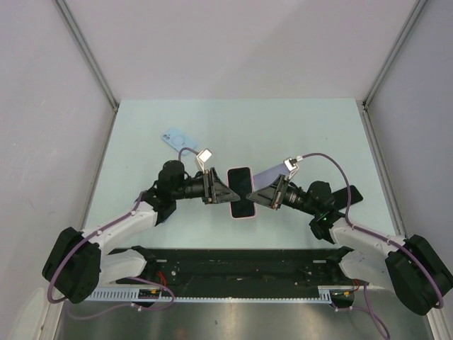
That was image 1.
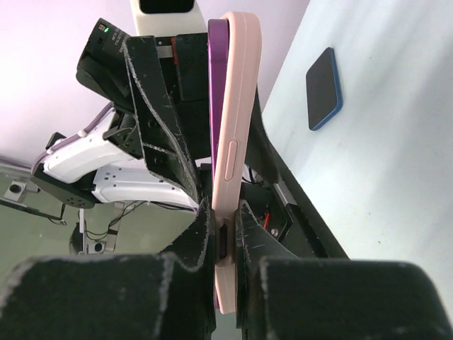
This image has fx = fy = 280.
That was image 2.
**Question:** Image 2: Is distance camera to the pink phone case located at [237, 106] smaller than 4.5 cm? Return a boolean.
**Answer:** False

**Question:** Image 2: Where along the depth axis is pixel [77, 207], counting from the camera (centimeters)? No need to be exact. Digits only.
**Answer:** 51

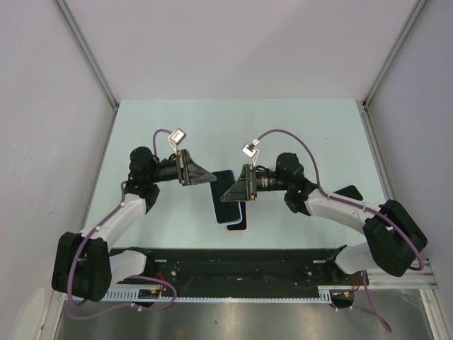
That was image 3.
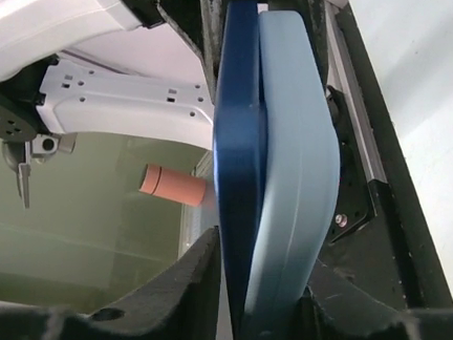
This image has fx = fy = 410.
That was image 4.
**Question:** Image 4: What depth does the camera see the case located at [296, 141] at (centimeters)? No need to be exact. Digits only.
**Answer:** 7

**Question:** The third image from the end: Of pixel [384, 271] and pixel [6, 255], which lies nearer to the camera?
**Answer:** pixel [384, 271]

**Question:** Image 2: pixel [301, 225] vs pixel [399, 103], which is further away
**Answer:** pixel [301, 225]

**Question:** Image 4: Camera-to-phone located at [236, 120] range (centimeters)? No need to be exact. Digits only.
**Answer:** 7

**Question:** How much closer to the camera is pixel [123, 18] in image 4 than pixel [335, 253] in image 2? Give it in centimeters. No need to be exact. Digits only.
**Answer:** 5

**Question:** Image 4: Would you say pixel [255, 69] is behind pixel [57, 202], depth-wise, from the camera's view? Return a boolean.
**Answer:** False

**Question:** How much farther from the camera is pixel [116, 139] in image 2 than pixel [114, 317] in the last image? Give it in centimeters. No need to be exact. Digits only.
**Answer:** 29

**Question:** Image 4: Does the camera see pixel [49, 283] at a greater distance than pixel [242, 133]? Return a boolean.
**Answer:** True

